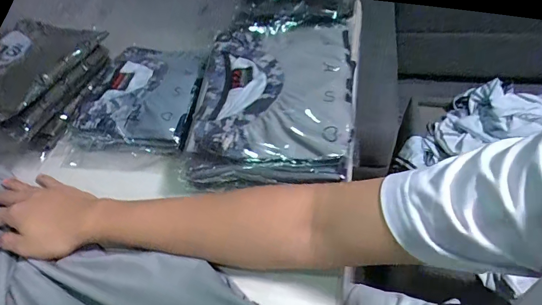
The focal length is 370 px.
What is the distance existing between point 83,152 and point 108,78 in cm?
12.1

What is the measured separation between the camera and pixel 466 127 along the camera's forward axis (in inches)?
42.23

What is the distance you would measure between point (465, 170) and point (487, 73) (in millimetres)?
1715

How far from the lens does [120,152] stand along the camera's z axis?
511mm

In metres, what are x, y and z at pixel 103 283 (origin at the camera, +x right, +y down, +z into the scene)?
(-0.172, 0.135, 0.376)

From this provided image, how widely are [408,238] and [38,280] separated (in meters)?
0.385

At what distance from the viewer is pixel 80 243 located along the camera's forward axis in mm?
410

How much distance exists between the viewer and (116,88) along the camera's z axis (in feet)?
1.806

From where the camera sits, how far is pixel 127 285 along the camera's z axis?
37.0cm

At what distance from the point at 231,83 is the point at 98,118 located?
197 millimetres

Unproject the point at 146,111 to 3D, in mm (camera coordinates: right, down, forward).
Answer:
(-175, -58, 514)

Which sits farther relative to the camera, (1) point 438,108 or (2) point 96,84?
(1) point 438,108

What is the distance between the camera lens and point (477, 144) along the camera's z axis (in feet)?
3.244

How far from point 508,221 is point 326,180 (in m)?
0.195

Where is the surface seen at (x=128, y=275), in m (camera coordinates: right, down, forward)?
(-0.147, 0.127, 0.377)

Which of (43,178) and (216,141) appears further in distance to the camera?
(43,178)

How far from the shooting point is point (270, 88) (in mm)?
444

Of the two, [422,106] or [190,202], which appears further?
[422,106]

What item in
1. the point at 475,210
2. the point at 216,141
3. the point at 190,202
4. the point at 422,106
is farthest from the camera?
the point at 422,106

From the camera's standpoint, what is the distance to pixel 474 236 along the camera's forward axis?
0.817 ft

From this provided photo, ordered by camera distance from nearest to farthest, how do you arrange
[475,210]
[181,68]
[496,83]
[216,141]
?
[475,210] < [216,141] < [181,68] < [496,83]

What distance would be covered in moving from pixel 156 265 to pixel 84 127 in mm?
246

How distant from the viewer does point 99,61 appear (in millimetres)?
583
